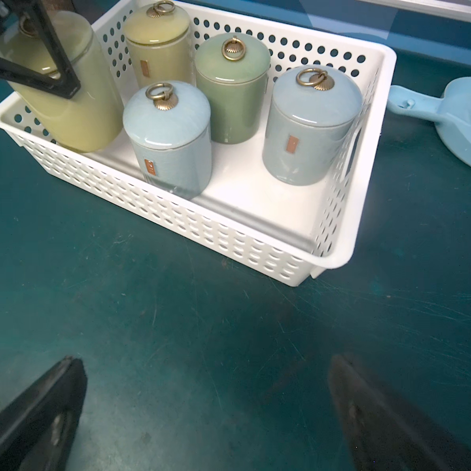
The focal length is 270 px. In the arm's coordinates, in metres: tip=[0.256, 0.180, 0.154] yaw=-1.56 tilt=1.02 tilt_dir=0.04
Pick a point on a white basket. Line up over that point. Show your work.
White basket: at (282, 228)
Where the gripper would land: (214, 394)
Gap right in the picture ≈ 0.076 m
Gap up in the picture ≈ 0.145 m
Picture right, in the arm's axes = (cos(yaw), sin(yaw)) = (cos(-1.56), sin(-1.56)) = (0.011, -1.000)
Picture up, in the arm's axes = (-sin(yaw), cos(yaw)) = (1.000, 0.011)
Move = gap right × picture right + gap up × picture up = 0.076 × (0.011, -1.000) + 0.145 × (1.000, 0.011) = (0.146, -0.074) m
Target = tip + move = (0.256, 0.180) + (0.146, -0.074) = (0.402, 0.106) m
Distance to move = √(0.146² + (-0.074)²) = 0.164 m
Lined up before moving (within 0.02 m)? 0.164 ≥ 0.02, so no
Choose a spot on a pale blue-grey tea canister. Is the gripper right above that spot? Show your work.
Pale blue-grey tea canister: at (317, 101)
Where the gripper would land: (214, 394)
Gap right in the picture ≈ 0.095 m
Gap up in the picture ≈ 0.211 m
Picture right, in the arm's axes = (cos(yaw), sin(yaw)) = (cos(-1.56), sin(-1.56)) = (0.011, -1.000)
Picture up, in the arm's axes = (-sin(yaw), cos(yaw)) = (1.000, 0.011)
Move = gap right × picture right + gap up × picture up = 0.095 × (0.011, -1.000) + 0.211 × (1.000, 0.011) = (0.212, -0.093) m
Target = tip + move = (0.256, 0.180) + (0.212, -0.093) = (0.468, 0.087) m
Distance to move = √(0.212² + (-0.093)²) = 0.232 m
Lined up (within 0.02 m)? 0.232 ≥ 0.02, so no
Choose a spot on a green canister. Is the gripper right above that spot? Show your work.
Green canister: at (232, 60)
Where the gripper would land: (214, 394)
Gap right in the picture ≈ 0.022 m
Gap up in the picture ≈ 0.270 m
Picture right, in the arm's axes = (cos(yaw), sin(yaw)) = (cos(-1.56), sin(-1.56)) = (0.011, -1.000)
Picture up, in the arm's axes = (-sin(yaw), cos(yaw)) = (1.000, 0.011)
Move = gap right × picture right + gap up × picture up = 0.022 × (0.011, -1.000) + 0.270 × (1.000, 0.011) = (0.270, -0.019) m
Target = tip + move = (0.256, 0.180) + (0.270, -0.019) = (0.526, 0.161) m
Distance to move = √(0.270² + (-0.019)²) = 0.271 m
Lined up (within 0.02 m)? 0.271 ≥ 0.02, so no
